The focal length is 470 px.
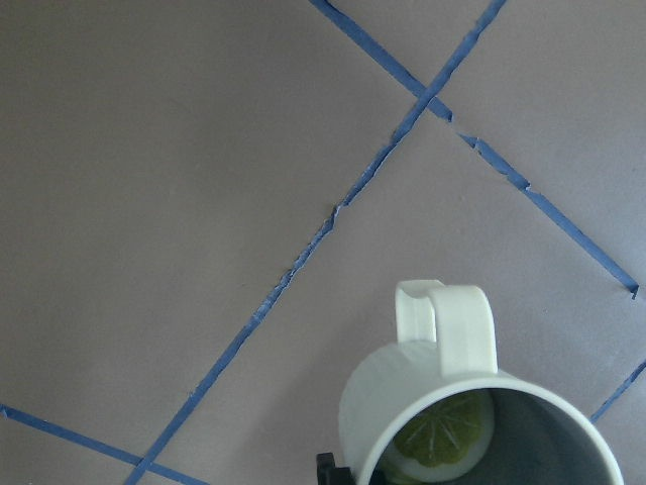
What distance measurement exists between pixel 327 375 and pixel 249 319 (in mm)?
93

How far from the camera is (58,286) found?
0.351 metres

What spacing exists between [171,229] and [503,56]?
0.935 ft

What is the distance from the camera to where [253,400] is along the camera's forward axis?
1.381 feet

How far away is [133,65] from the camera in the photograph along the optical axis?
312 millimetres

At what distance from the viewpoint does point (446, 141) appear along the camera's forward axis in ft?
1.223

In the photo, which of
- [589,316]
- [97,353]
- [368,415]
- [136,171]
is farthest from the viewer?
[589,316]

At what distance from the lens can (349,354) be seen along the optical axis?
42.5 cm

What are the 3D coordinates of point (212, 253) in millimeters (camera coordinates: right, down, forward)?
(-87, 6, 367)

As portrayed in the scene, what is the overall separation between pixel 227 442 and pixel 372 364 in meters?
0.286

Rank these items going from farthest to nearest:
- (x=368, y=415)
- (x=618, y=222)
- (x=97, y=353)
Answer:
1. (x=618, y=222)
2. (x=97, y=353)
3. (x=368, y=415)

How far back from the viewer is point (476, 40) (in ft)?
1.149

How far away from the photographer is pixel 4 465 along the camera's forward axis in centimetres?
38.9

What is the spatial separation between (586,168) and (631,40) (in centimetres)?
10.4

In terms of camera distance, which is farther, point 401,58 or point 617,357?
point 617,357

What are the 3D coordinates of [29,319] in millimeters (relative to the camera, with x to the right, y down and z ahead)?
(-223, 57, 356)

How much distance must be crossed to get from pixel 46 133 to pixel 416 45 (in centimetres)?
26.5

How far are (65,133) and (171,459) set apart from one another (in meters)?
0.290

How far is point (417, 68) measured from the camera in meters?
0.349

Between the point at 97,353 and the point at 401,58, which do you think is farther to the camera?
the point at 97,353

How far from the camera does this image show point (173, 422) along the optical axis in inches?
16.15

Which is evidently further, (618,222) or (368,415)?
(618,222)

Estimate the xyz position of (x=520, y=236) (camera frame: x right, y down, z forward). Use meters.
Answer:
(0.175, -0.007, 0.418)
